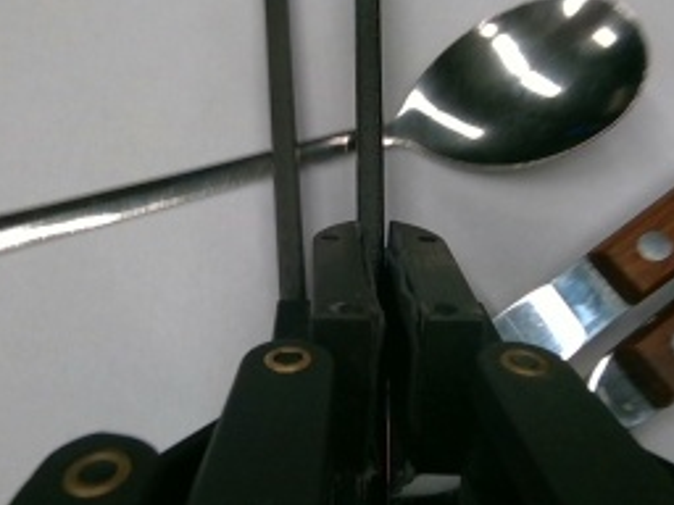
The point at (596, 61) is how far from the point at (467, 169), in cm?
Roughly 3.3 centimeters.
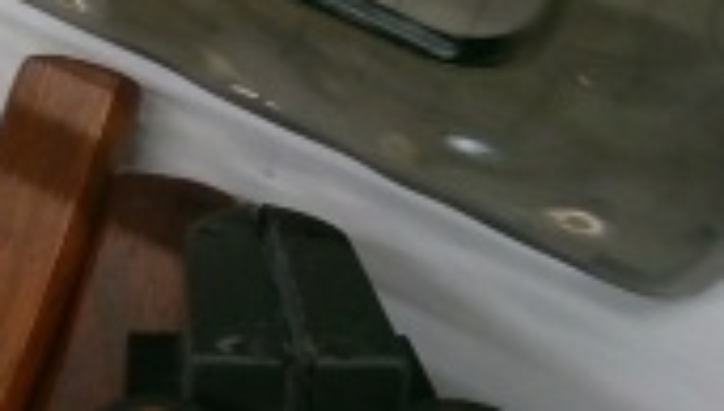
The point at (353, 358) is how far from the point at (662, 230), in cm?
Roughly 4.5 centimeters.
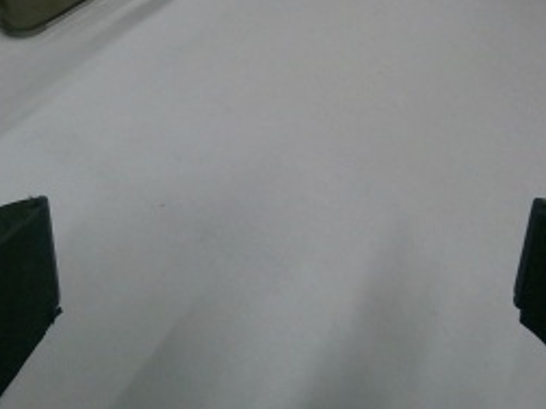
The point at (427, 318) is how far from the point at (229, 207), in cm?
Roughly 7.0 centimeters.
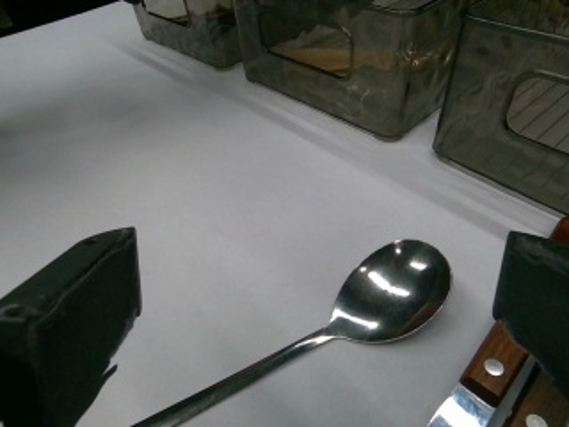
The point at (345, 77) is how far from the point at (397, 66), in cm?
Roughly 3.5 centimeters.
